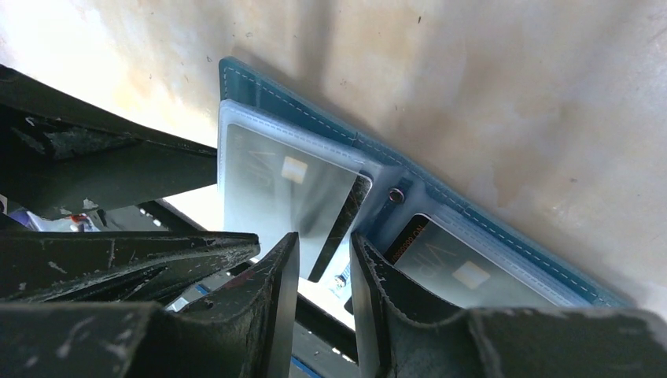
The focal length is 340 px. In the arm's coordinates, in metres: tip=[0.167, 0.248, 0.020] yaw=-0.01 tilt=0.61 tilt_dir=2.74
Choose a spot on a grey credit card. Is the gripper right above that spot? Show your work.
Grey credit card: pixel (290, 190)
Where the gripper would land: (324, 238)
Offset right in the image ≈ -0.010 m
Offset up in the image ≈ 0.027 m
Image right, in the arm's axes = (cos(yaw), sin(yaw)) = (cos(-0.01), sin(-0.01)) = (1.000, -0.010)
Image up, in the arm's axes = (-sin(yaw), cos(yaw)) = (0.010, 1.000)
Move = offset right × image right + offset up × image up = -0.010 × (1.000, -0.010) + 0.027 × (0.010, 1.000) = (-0.010, 0.027) m
New position = tip + move = (0.167, 0.248) + (-0.010, 0.027) = (0.157, 0.275) m
Length of the move = √((-0.010)² + 0.027²) = 0.029 m
Lined up (within 0.02 m)? 0.029 ≥ 0.02, so no
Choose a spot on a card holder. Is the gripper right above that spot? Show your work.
Card holder: pixel (406, 193)
Where the gripper would land: (324, 238)
Offset right in the image ≈ 0.031 m
Offset up in the image ≈ 0.035 m
Image right, in the arm's axes = (cos(yaw), sin(yaw)) = (cos(-0.01), sin(-0.01)) = (1.000, -0.010)
Image up, in the arm's axes = (-sin(yaw), cos(yaw)) = (0.010, 1.000)
Move = offset right × image right + offset up × image up = 0.031 × (1.000, -0.010) + 0.035 × (0.010, 1.000) = (0.031, 0.035) m
New position = tip + move = (0.167, 0.248) + (0.031, 0.035) = (0.198, 0.283) m
Length of the move = √(0.031² + 0.035²) = 0.047 m
Lined up (within 0.02 m)? 0.047 ≥ 0.02, so no
